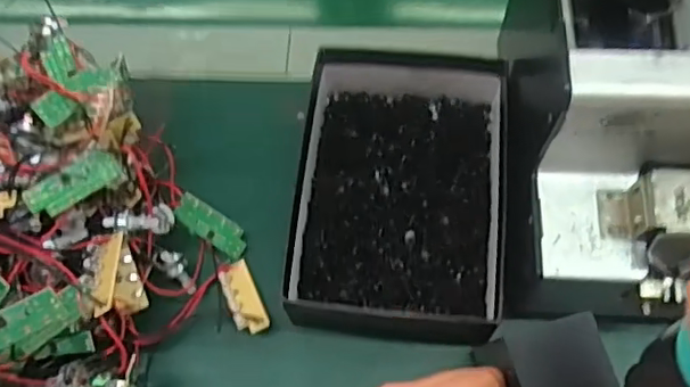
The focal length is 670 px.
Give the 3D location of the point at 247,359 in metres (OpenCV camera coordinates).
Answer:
(-0.055, 0.093, 0.377)

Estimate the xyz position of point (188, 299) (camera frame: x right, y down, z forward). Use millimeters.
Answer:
(-91, 62, 389)

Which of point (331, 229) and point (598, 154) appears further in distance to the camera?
point (331, 229)

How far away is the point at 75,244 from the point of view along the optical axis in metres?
0.349

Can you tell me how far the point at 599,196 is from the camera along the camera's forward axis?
32.3cm

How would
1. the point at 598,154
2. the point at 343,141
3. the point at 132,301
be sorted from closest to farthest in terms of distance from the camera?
1. the point at 598,154
2. the point at 132,301
3. the point at 343,141

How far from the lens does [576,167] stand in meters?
0.328

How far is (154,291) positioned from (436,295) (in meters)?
0.161

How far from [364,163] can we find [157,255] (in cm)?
13.5

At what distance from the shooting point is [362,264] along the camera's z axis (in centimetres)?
37.9

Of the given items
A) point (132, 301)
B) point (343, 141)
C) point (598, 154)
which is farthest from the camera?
point (343, 141)

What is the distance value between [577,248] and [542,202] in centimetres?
2.8

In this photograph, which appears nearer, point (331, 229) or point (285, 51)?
point (331, 229)

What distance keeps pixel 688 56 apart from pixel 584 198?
80 millimetres

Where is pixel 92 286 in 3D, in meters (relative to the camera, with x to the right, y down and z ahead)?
(-0.126, 0.047, 0.335)

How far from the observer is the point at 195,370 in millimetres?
380

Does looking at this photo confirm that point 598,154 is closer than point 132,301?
Yes

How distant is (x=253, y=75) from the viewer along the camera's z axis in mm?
454

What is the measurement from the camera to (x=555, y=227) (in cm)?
31.8

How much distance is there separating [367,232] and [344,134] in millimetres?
67

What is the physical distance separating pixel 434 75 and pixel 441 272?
4.89 inches

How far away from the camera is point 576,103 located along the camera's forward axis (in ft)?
0.896

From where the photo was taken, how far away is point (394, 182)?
1.339 feet
